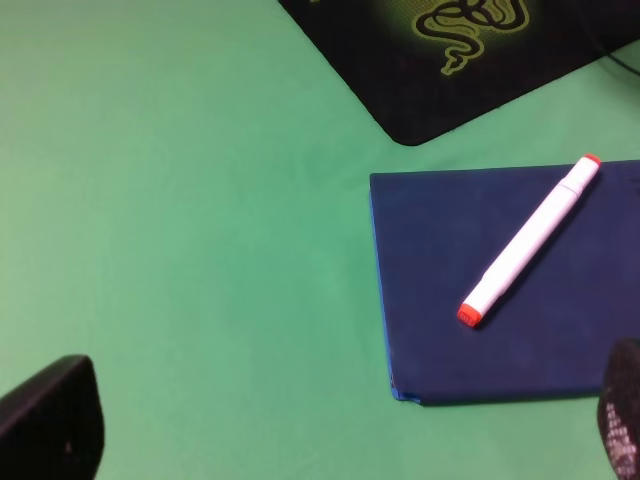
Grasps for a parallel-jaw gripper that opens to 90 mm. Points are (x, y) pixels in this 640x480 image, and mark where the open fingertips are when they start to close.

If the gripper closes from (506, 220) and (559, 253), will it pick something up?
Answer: Yes

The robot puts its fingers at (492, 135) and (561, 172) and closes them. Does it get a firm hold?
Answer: No

